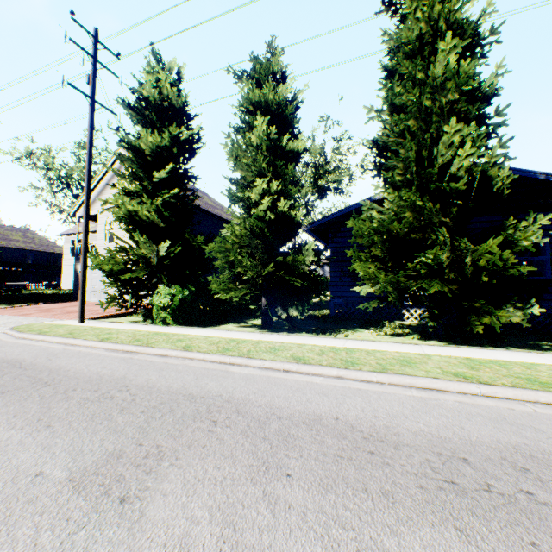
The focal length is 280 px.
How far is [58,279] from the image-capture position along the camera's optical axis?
53.1 meters

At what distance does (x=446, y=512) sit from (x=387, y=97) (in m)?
9.62

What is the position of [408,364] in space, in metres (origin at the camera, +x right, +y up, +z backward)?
(2.41, -1.61, -5.03)

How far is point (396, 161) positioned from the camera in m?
7.74

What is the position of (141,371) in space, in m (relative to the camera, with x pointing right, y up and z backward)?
(-2.35, -1.66, -4.81)

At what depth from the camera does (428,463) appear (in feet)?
7.45

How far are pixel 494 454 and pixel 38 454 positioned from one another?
391cm

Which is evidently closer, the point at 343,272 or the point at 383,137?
the point at 383,137

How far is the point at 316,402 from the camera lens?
353 centimetres

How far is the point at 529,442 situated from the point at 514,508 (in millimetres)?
1171

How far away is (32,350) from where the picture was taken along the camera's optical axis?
6355mm

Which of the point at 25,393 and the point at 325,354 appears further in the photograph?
the point at 325,354

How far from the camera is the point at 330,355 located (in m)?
5.65

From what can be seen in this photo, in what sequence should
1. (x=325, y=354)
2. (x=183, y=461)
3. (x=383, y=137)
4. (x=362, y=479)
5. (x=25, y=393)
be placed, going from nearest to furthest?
(x=362, y=479) < (x=183, y=461) < (x=25, y=393) < (x=325, y=354) < (x=383, y=137)

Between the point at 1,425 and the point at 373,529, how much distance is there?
359 centimetres

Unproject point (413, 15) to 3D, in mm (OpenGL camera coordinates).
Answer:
(3987, 7537, -8000)

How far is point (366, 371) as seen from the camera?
4.56 m

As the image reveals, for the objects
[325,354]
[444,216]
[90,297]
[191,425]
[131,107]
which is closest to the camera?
[191,425]

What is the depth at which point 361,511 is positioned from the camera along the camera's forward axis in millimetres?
1758

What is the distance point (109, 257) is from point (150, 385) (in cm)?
948

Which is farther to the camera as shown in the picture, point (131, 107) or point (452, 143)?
point (131, 107)

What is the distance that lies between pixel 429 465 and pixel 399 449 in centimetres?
27

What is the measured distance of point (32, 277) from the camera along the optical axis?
49281mm
